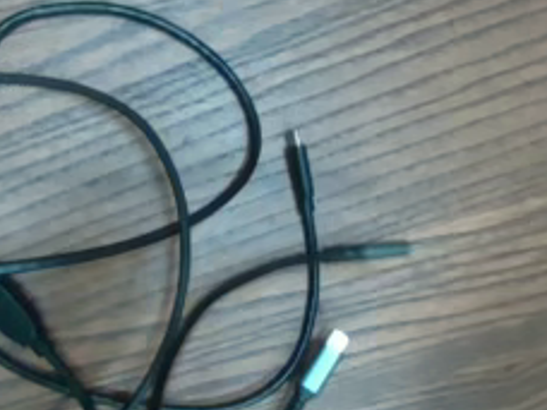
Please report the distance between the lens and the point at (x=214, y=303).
13.2 inches

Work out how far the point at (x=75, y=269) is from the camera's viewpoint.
12.9 inches

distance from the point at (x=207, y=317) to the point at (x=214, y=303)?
0.3 inches

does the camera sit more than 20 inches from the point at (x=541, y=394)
No

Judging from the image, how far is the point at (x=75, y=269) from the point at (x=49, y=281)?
0.5 inches

